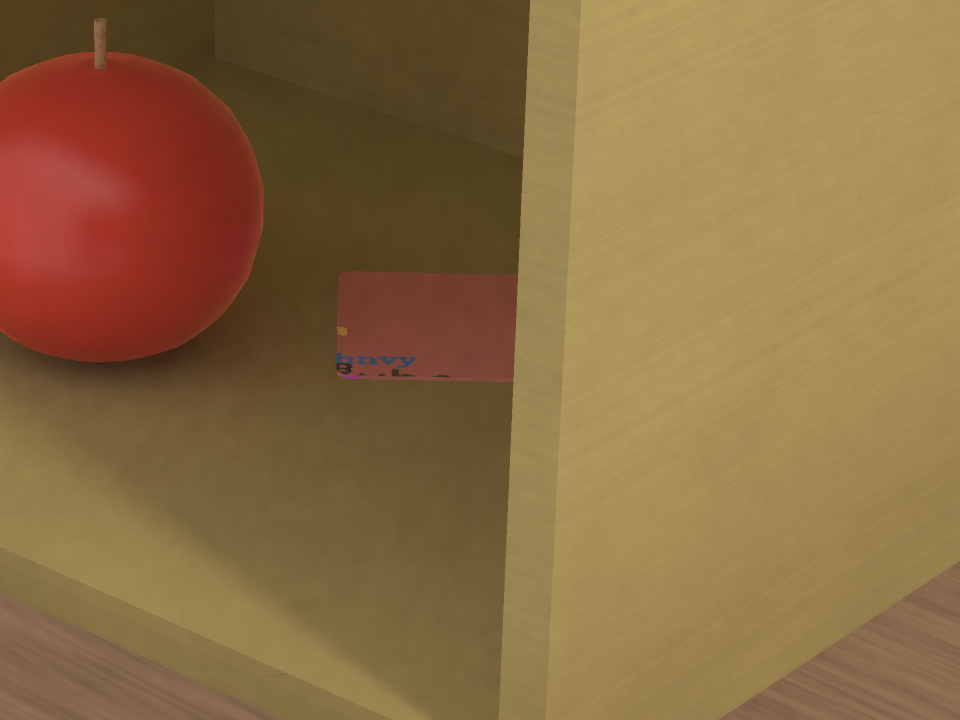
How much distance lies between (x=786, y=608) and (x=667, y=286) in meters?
0.091

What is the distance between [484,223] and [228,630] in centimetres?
20.0

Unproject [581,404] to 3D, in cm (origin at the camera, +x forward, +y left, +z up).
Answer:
(61.0, -1.6, -0.7)

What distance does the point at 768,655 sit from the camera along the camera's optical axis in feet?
2.249

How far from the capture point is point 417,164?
889 millimetres

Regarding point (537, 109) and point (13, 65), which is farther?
point (13, 65)

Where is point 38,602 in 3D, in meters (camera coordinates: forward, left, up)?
(0.705, 0.083, -0.045)

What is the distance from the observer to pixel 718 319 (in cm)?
63.6

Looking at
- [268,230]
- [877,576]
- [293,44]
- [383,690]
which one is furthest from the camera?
[293,44]

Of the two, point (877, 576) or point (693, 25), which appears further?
point (877, 576)

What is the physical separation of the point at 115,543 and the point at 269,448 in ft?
0.165

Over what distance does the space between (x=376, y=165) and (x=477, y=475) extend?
0.163 metres

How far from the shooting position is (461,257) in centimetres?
83.9

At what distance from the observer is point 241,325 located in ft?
2.630

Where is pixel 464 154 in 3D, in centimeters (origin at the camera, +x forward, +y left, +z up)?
(89.5, 0.4, 4.9)

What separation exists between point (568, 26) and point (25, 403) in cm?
22.1

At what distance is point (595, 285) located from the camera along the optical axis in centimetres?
60.3

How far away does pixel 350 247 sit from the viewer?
2.763 ft

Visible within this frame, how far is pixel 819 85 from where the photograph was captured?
2.101 feet

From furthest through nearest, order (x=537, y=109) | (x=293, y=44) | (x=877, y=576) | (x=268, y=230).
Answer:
(x=293, y=44)
(x=268, y=230)
(x=877, y=576)
(x=537, y=109)

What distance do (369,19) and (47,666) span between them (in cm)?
27.0

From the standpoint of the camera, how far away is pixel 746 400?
0.652 meters
